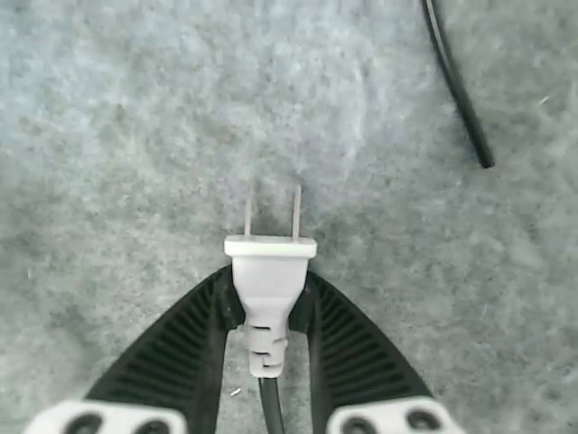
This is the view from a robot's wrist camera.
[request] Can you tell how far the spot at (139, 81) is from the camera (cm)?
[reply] 10.4 cm
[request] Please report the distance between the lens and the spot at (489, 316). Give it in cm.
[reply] 12.7 cm
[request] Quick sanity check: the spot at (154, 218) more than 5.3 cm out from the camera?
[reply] yep
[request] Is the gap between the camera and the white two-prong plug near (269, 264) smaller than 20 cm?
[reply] yep
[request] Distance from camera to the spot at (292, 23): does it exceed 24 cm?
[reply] nope
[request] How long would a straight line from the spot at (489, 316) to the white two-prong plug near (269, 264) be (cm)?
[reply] 7.2 cm
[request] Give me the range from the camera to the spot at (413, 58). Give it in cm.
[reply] 10.7 cm
